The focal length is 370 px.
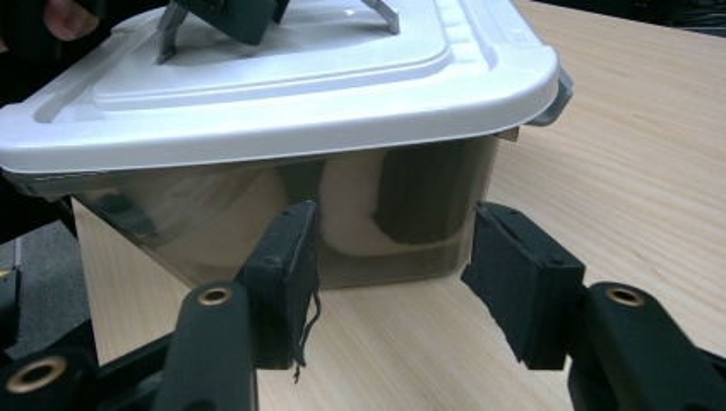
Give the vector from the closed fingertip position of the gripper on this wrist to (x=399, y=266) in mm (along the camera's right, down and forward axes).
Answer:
(13, 29, 107)

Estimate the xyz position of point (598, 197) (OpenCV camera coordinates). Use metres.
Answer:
(0.165, -0.005, 0.259)

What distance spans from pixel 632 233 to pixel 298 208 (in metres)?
0.233

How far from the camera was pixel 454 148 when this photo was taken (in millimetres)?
153

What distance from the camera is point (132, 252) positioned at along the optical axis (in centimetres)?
29.5

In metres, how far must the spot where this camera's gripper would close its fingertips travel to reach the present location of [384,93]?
0.057

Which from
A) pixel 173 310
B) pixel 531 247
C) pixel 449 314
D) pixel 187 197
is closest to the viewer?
pixel 531 247

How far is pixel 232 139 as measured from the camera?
136mm

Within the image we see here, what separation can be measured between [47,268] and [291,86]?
1456 mm

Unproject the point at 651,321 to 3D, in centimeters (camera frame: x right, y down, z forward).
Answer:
(4.5, 1.8, 5.8)

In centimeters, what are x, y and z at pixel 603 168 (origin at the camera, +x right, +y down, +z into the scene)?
(18.1, -2.7, 27.7)

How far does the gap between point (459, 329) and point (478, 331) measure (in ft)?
0.034

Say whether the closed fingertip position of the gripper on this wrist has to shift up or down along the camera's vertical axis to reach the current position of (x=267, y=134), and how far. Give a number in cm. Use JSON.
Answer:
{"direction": "up", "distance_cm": 3.2}

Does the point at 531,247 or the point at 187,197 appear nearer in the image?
the point at 531,247

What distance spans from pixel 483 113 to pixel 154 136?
119 mm

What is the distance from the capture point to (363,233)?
7.64 inches

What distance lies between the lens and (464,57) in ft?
0.539

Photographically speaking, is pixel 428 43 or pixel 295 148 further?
pixel 428 43

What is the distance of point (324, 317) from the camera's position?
0.751ft

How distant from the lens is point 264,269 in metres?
0.071

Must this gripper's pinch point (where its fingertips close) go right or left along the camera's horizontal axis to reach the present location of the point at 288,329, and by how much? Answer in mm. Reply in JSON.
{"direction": "left", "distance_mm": 23}

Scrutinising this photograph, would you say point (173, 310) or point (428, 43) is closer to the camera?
point (428, 43)

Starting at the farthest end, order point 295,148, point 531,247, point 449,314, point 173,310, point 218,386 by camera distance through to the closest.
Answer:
1. point 173,310
2. point 449,314
3. point 295,148
4. point 531,247
5. point 218,386

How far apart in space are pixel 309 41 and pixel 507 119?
110 mm

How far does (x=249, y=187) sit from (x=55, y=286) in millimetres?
1337

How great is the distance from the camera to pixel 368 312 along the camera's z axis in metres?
0.227

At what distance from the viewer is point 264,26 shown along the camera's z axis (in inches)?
6.84
